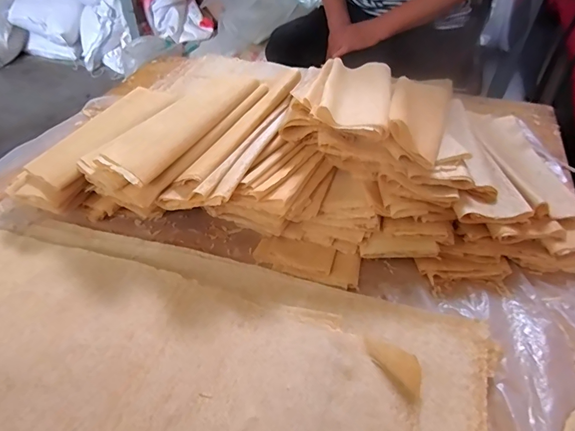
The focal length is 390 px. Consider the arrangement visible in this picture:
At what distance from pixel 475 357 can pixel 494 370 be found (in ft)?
0.073

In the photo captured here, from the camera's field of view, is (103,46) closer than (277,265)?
No

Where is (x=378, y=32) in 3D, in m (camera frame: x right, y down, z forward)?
(0.234, -0.470, 1.019)

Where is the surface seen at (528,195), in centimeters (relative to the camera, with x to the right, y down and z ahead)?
(33.9, -2.8, 55.3)

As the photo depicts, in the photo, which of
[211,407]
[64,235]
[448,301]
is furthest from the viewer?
[64,235]

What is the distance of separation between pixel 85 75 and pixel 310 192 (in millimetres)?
2090

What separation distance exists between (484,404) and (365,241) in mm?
239

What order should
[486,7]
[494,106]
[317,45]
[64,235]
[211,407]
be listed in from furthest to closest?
[486,7]
[317,45]
[494,106]
[64,235]
[211,407]

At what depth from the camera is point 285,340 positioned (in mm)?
460

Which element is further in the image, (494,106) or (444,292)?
(494,106)

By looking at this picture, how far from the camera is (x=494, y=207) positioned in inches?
21.38

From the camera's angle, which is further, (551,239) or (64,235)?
(64,235)

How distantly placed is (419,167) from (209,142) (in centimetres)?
29.9

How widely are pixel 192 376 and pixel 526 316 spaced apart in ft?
1.353

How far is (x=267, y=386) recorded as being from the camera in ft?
1.385

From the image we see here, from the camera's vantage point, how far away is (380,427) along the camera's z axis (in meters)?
0.396

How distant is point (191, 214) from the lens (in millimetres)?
629

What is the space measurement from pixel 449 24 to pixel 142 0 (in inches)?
60.58

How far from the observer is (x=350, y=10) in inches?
43.12

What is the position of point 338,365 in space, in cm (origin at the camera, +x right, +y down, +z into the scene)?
(5.8, 17.2, 44.2)

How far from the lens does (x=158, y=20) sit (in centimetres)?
193.6

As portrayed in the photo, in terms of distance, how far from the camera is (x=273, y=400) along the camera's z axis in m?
0.412

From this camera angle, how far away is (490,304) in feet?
1.650
